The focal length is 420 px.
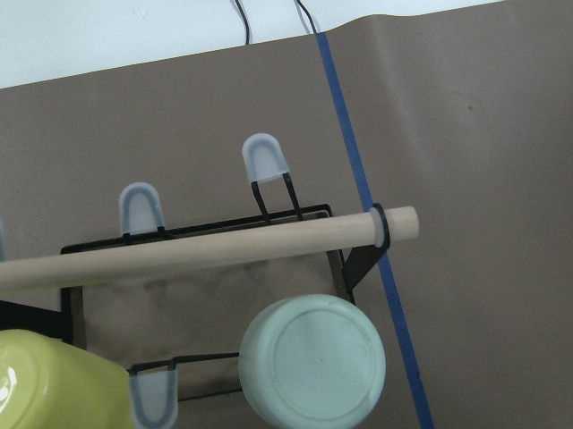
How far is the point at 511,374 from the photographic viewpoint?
321 millimetres

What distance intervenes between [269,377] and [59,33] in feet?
1.888

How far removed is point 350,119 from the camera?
391mm

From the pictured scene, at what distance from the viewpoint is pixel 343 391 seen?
6.88 inches

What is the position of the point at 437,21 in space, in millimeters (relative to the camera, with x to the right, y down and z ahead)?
(153, -199, 422)

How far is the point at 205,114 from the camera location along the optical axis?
0.397 m

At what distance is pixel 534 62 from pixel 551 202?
0.146 meters

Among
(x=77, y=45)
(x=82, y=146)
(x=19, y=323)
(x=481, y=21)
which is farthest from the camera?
(x=77, y=45)

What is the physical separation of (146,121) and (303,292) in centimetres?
22.0

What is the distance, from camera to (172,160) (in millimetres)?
383

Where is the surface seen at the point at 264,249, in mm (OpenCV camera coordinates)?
(-9, 14, 172)

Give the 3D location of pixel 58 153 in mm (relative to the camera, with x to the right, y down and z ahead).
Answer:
(-213, -59, 389)

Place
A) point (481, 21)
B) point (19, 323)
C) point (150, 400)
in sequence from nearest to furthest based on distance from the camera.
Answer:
1. point (150, 400)
2. point (19, 323)
3. point (481, 21)

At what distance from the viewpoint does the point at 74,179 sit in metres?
0.380

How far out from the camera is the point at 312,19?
55.3 cm

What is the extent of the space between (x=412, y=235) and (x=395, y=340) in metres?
0.185

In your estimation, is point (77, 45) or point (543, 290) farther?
point (77, 45)

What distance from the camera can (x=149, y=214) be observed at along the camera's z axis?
19.7 cm

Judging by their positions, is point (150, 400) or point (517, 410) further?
point (517, 410)

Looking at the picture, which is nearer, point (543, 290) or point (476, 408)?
point (476, 408)

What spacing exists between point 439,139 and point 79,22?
49.6cm

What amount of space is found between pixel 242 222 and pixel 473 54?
0.282m

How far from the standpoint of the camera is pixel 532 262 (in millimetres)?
347
